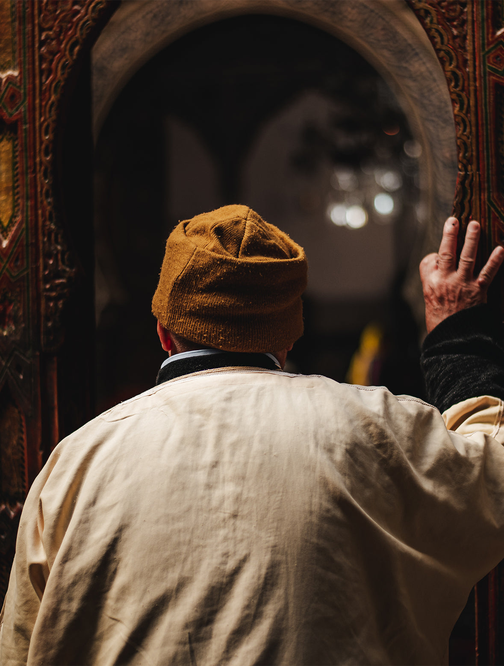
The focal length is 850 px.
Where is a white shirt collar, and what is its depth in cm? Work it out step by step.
Location: (204, 353)
Opposite edges: (166, 358), (277, 360)
Size in the image = sqrt((277 - 166)^2 + (360 - 358)^2) = 111 px
Real size: about 15.2 cm
Depth = focal length * real size / size in the image = 850 * 15.2 / 111 = 116.4 cm
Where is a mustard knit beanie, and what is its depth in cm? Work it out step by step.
Location: (232, 282)
Opposite edges: (164, 254), (302, 313)
Size in the image = sqrt((302 - 164)^2 + (313 - 254)^2) = 150 px
Real size: about 20.2 cm
Depth = focal length * real size / size in the image = 850 * 20.2 / 150 = 114.5 cm
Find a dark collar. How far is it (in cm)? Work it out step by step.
Location: (213, 363)
Opposite edges: (160, 370), (270, 358)
Size in the image = sqrt((270 - 160)^2 + (370 - 358)^2) = 111 px
Real size: about 15.2 cm
Depth = focal length * real size / size in the image = 850 * 15.2 / 111 = 116.4 cm
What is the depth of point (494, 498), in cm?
119.3
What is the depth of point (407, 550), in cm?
112.7
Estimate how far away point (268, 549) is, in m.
1.054
